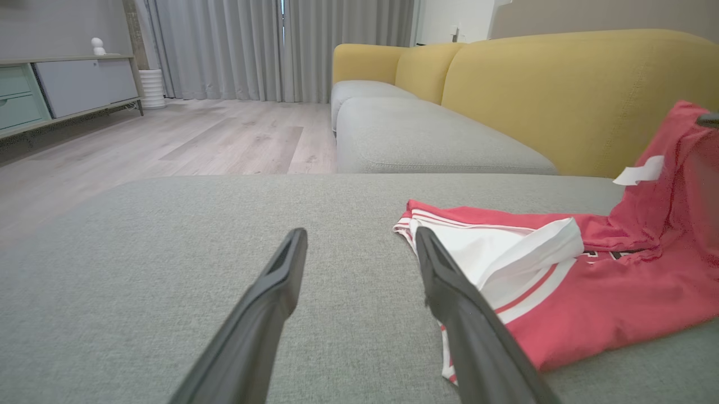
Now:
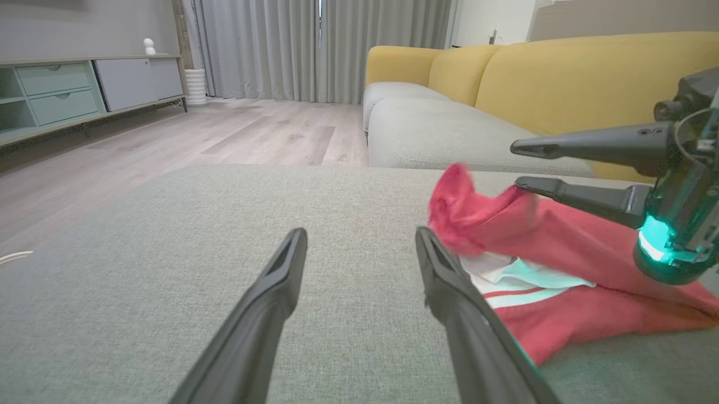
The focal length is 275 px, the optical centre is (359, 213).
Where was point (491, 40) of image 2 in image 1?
[454, 38]
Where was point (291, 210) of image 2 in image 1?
[242, 230]
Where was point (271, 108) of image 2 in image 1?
[235, 108]
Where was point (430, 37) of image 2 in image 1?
[395, 35]
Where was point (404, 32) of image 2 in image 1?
[369, 30]
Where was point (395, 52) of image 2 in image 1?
[360, 50]
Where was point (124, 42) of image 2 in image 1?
[70, 43]
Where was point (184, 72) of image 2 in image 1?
[138, 73]
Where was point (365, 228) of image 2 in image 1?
[324, 247]
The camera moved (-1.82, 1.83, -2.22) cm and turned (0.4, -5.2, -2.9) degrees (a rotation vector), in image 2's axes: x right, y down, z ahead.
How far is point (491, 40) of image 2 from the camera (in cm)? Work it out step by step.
Same point in image 1: (454, 38)
Lens distortion: small
With the camera's turn undone = (454, 38) rotated by (-0.4, 5.2, 2.9) degrees = (492, 40)
Disparity in x = 492 − 491 = 1 px, too small to triangulate
Depth ≈ 203.5 cm
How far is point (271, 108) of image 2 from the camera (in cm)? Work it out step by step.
Same point in image 1: (235, 108)
Lens distortion: small
With the camera's turn undone = (235, 108) rotated by (-0.4, 5.2, 2.9) degrees = (269, 108)
Disparity in x = 269 − 271 = -2 px, too small to triangulate
Depth ≈ 300.3 cm
